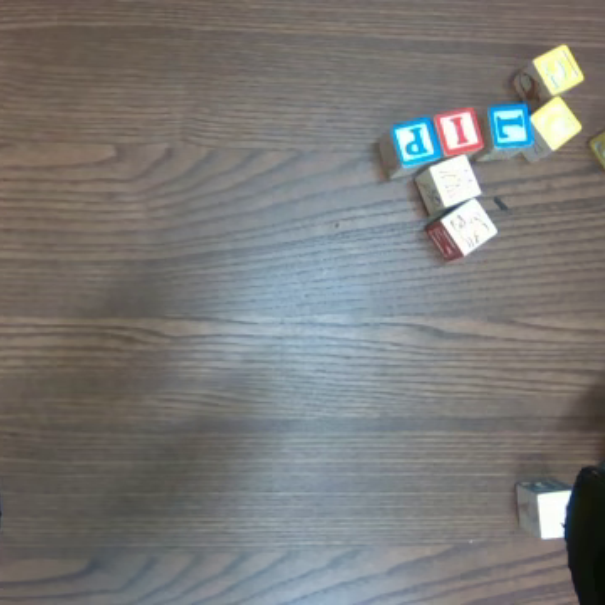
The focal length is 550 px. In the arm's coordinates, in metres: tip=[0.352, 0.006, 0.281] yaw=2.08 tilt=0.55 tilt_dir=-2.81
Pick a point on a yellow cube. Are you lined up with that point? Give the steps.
Yellow cube: at (553, 120)
Spot straight below the gripper: (226, 387)
Gap right in the image ~ 0.227 m
Gap up in the image ~ 0.193 m
Image right, in the arm's axes = (cos(yaw), sin(yaw)) = (cos(2.08), sin(2.08)) = (-0.487, 0.873)
Image up, in the arm's axes = (-sin(yaw), cos(yaw)) = (-0.873, -0.487)
Move = gap right * image right + gap up * image up = 0.227 * (-0.487, 0.873) + 0.193 * (-0.873, -0.487) = (-0.279, 0.104) m
Goal = tip + move = (0.352, 0.006) + (-0.279, 0.104) = (0.073, 0.110) m
Length of the move = sqrt((-0.279)**2 + 0.104**2) = 0.298 m
Lined up (within 0.02 m)? 0.298 >= 0.02, so no
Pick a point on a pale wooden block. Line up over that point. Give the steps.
Pale wooden block: at (446, 184)
Spot straight below the gripper: (226, 387)
Gap right in the image ~ 0.147 m
Gap up in the image ~ 0.142 m
Image right, in the arm's axes = (cos(yaw), sin(yaw)) = (cos(2.08), sin(2.08)) = (-0.487, 0.873)
Image up, in the arm's axes = (-sin(yaw), cos(yaw)) = (-0.873, -0.487)
Move = gap right * image right + gap up * image up = 0.147 * (-0.487, 0.873) + 0.142 * (-0.873, -0.487) = (-0.196, 0.059) m
Goal = tip + move = (0.352, 0.006) + (-0.196, 0.059) = (0.156, 0.065) m
Length of the move = sqrt((-0.196)**2 + 0.059**2) = 0.205 m
Already lined up (within 0.02 m)? 0.205 >= 0.02, so no
